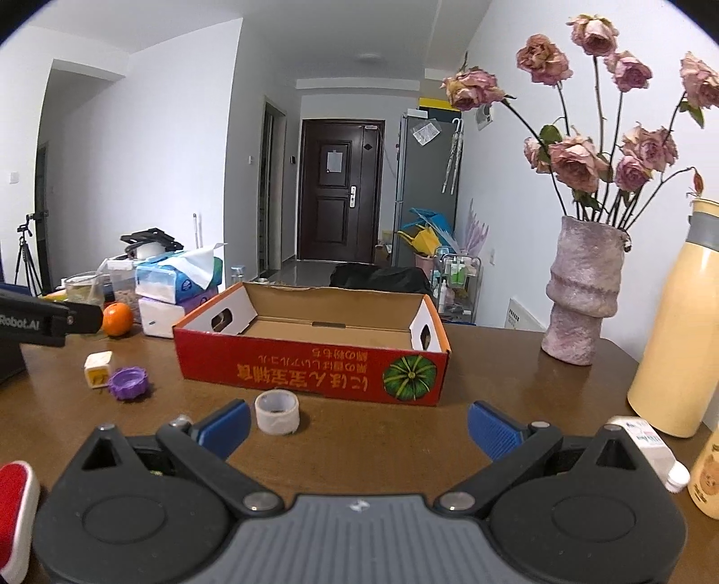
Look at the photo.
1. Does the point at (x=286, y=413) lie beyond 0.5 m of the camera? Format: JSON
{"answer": false}
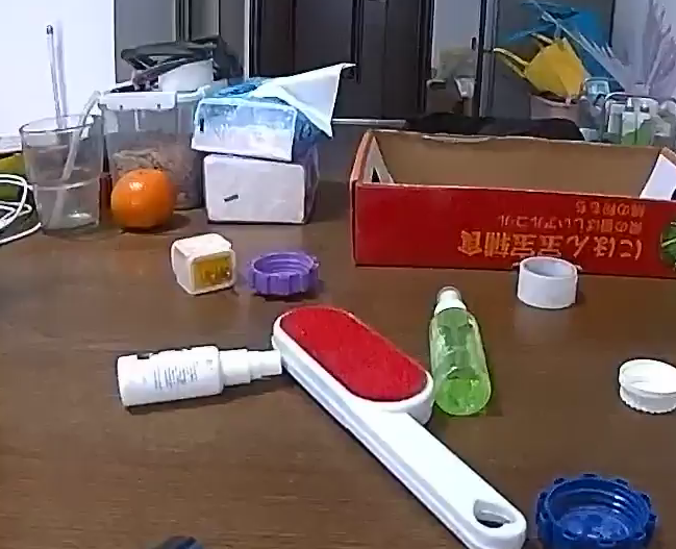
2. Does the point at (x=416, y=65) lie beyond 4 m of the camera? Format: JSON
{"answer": true}
